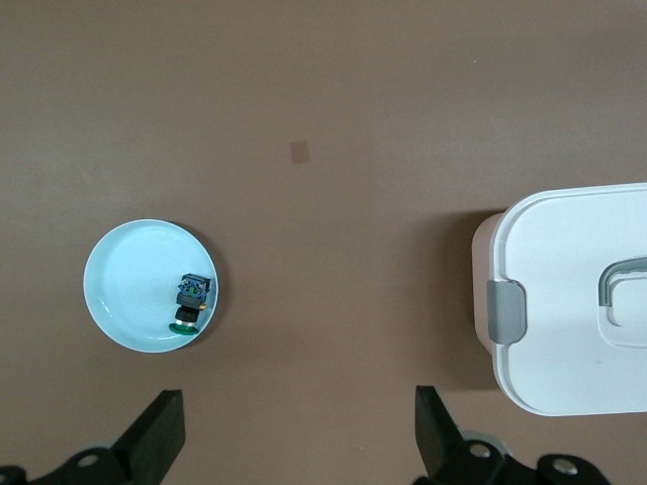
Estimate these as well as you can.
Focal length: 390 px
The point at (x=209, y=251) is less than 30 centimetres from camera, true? no
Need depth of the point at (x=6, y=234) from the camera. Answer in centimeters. about 54.5 centimetres
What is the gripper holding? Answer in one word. Nothing
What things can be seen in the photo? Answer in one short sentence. There is a light blue plate with a small toy figure on it, a white lidded container, and two black gripper fingers on a brown surface.
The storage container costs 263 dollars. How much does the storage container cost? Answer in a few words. 263 dollars
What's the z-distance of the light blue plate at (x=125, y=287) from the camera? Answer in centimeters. about 54.7 centimetres
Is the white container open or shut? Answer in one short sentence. The white container is shut with its lid on.
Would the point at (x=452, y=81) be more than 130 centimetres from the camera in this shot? no
